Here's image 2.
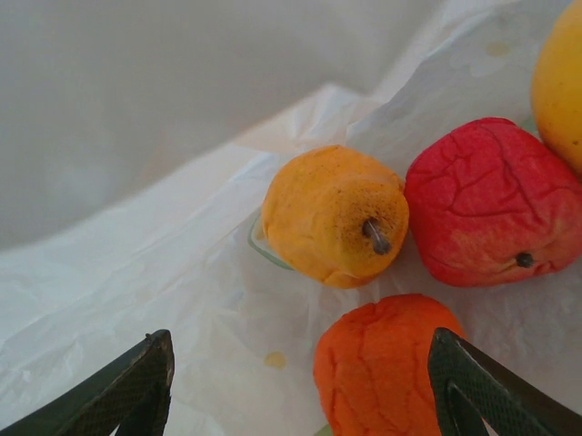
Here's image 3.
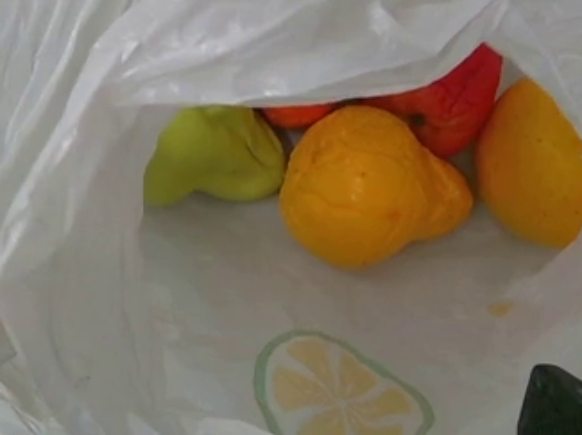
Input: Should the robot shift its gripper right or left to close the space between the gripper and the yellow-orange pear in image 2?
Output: Right.
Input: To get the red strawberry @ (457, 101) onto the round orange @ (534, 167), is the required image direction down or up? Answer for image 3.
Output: Down.
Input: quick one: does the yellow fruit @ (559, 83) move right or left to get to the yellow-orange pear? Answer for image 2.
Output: Left.
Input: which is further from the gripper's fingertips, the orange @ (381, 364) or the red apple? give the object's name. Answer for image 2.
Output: The red apple.
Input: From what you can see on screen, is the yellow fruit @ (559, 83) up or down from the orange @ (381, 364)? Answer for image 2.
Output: Up.
